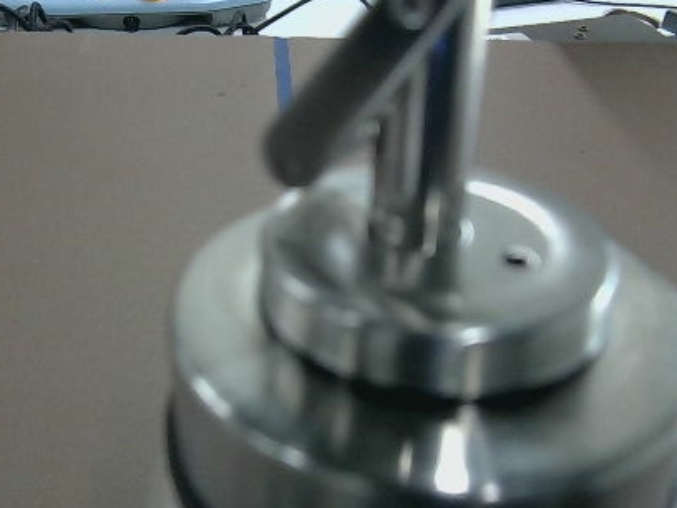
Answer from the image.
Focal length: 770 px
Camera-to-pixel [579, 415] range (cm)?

14.4 cm

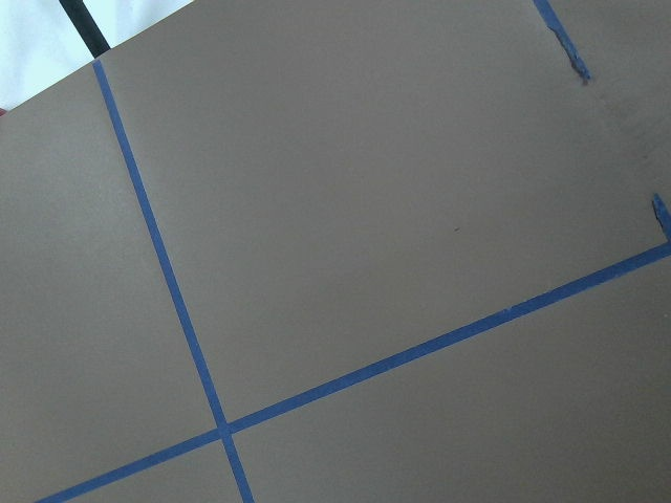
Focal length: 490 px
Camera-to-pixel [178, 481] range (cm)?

44.0 cm

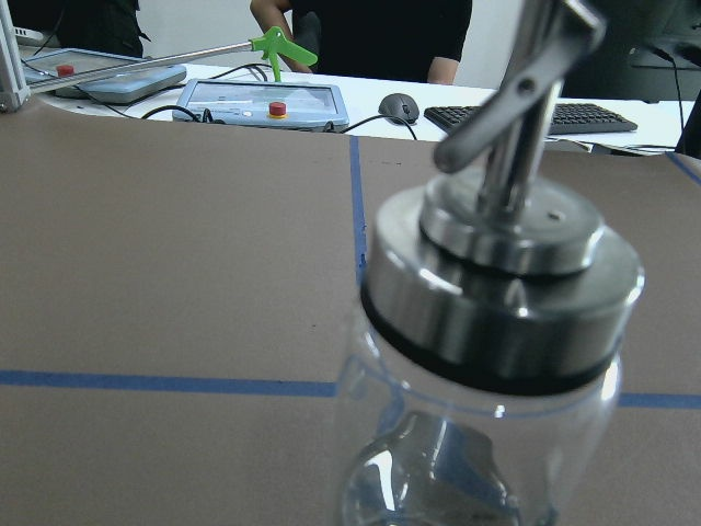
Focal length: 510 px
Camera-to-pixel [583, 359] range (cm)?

8.8 cm

